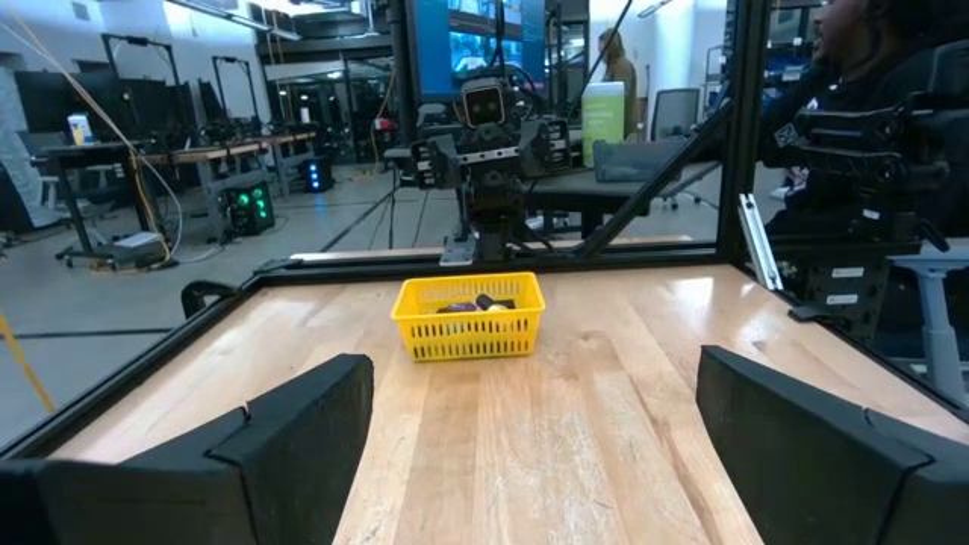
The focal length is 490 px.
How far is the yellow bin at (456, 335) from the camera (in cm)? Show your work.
Real size ≈ 14.1 cm
Edges: (396, 321), (541, 312)
Size in pixels = sqrt((541 - 396)^2 + (321 - 312)^2) = 145 px
Distance from the camera = focal length * real size / size in pixels = 490 * 14.1 / 145 = 47.6 cm
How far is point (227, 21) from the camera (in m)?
4.79
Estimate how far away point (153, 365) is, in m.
0.52
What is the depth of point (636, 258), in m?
0.74
